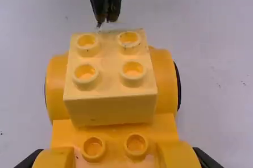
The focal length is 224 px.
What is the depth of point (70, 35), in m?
0.155
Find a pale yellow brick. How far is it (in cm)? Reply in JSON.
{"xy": [108, 67], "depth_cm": 8.4}
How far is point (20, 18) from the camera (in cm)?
16.9
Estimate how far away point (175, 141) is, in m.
0.087
